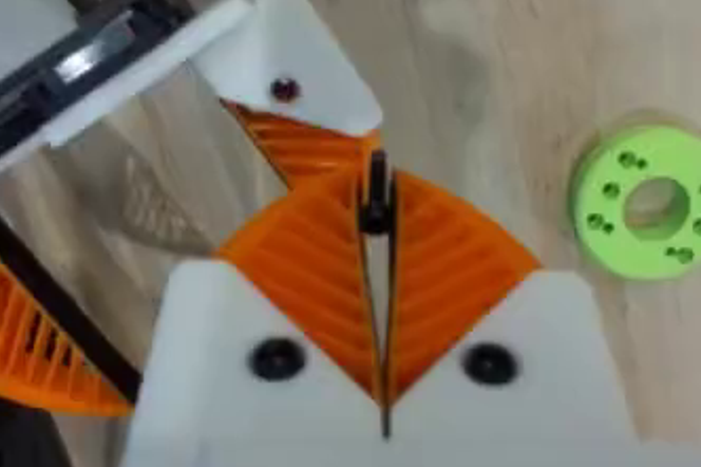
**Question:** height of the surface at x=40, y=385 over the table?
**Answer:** Approx. 6.9 inches.

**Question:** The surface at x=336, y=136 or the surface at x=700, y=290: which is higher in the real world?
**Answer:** The surface at x=336, y=136.

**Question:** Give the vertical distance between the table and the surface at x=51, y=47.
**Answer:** Approx. 7.7 inches.

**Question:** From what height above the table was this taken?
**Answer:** Approx. 16.4 inches.

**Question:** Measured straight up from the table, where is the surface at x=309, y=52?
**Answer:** Approx. 7.0 inches.

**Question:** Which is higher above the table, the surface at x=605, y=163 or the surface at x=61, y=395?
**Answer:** The surface at x=61, y=395.

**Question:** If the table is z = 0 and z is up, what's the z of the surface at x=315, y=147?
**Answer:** Approx. 6.7 inches.

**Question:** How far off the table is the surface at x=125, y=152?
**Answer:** Approx. 0.0 inches.

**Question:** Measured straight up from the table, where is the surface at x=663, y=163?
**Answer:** Approx. 0.8 inches.

